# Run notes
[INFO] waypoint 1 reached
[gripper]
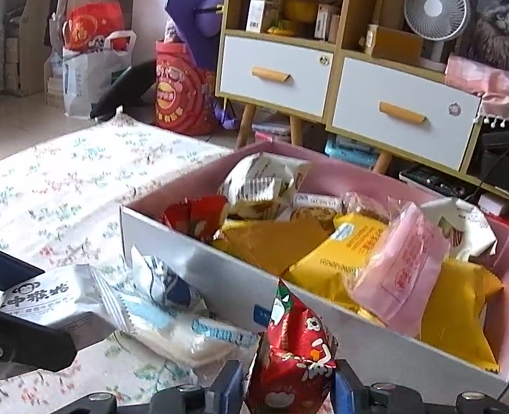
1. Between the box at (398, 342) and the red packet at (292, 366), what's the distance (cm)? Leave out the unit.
8.2
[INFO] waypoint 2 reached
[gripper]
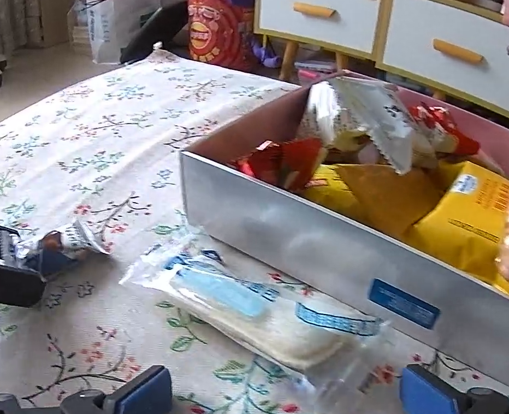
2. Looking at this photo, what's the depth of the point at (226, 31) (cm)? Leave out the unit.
126.9
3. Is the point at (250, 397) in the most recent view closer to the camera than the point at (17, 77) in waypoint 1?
yep
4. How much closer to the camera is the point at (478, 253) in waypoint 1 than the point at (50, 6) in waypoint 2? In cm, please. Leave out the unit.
156.5
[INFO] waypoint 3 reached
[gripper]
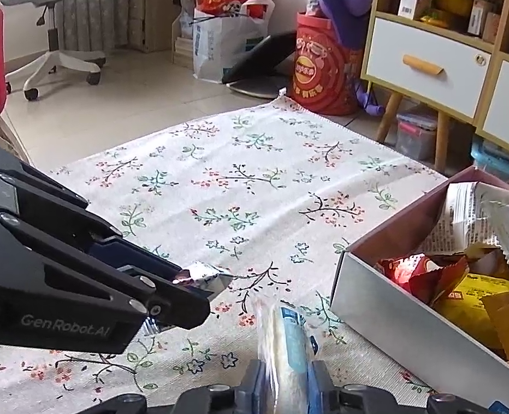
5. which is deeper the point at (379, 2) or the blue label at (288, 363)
point at (379, 2)
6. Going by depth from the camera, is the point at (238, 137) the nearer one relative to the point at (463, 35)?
yep
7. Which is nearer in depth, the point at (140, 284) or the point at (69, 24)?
point at (140, 284)
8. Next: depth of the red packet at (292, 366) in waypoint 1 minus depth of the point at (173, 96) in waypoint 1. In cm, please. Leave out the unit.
-128.3
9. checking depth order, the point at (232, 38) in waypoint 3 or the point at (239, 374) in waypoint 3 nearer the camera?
point at (239, 374) in waypoint 3
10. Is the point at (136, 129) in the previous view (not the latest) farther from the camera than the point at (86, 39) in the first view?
nope
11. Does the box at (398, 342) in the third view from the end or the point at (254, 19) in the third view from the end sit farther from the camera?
point at (254, 19) in the third view from the end
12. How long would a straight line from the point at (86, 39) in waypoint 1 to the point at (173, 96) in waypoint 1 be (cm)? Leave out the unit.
49.2
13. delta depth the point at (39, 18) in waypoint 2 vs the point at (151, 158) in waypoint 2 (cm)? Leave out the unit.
156.4
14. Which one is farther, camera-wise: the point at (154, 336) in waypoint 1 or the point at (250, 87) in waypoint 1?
point at (250, 87) in waypoint 1
